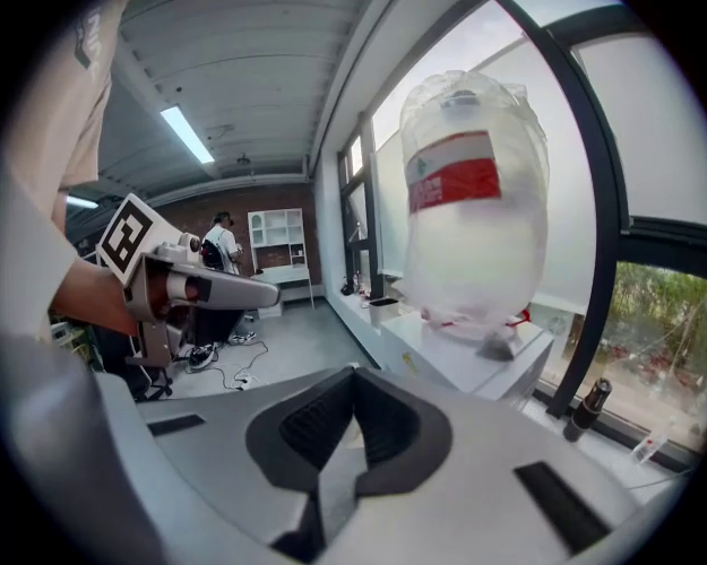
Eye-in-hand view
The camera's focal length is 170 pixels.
Q: Which one is more in the foreground, the spot at pixel (362, 260) or the bottle seen at (474, 214)?
1) the spot at pixel (362, 260)
2) the bottle seen at (474, 214)
A: 2
Q: Identify the one closer to the camera: the spot at pixel (446, 371) or the spot at pixel (316, 129).
1) the spot at pixel (316, 129)
2) the spot at pixel (446, 371)
A: 2
Q: Is it the case that the spot at pixel (497, 312) is closer to the camera than the spot at pixel (239, 208)?
1) Yes
2) No
A: 1
Q: Give the depth of the spot at pixel (308, 252) relative to the camera.
1) 3.311 metres
2) 5.274 metres
A: 1
Q: Less than 0.4 metres from the camera: is that where the spot at pixel (472, 249) is?
1) Yes
2) No
A: 1
Q: I'd like to know the distance between the spot at pixel (362, 260) and the bottle seen at (474, 214).
1) 5.809 metres
2) 3.544 metres
3) 2.162 metres
4) 9.521 metres
A: 3
